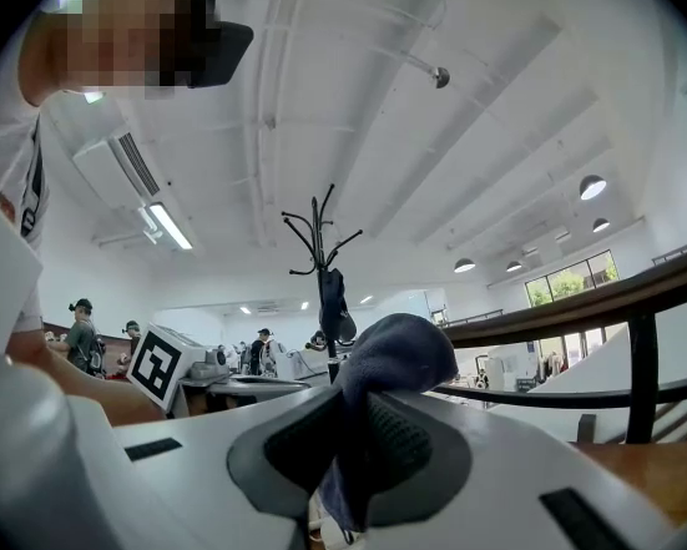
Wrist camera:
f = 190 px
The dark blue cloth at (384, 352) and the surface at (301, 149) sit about 357 centimeters from each other.
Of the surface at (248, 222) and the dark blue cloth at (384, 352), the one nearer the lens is the dark blue cloth at (384, 352).
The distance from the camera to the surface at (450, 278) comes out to 590 centimeters.
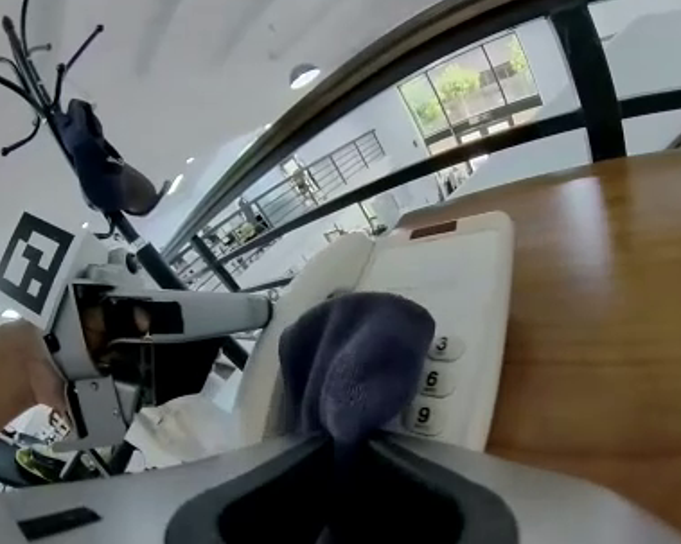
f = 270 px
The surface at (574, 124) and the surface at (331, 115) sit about 41 centimeters from each other.
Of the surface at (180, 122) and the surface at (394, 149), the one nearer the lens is the surface at (180, 122).
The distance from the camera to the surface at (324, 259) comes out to 21 centimeters.
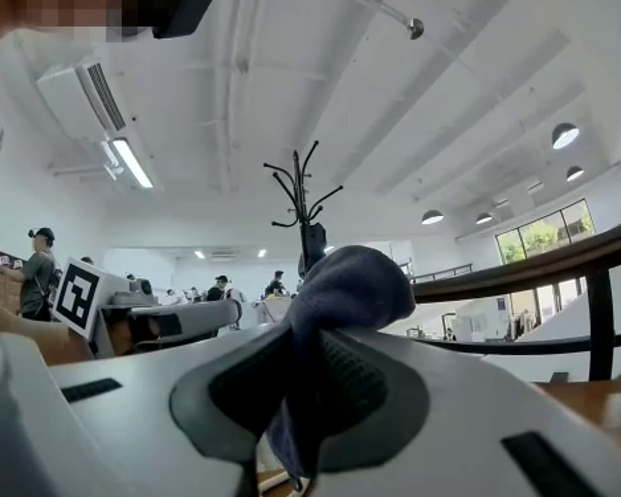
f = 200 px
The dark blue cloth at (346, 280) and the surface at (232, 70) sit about 317 centimeters from each other.
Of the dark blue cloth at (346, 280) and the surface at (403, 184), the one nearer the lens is the dark blue cloth at (346, 280).
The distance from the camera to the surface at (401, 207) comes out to 611 centimeters.
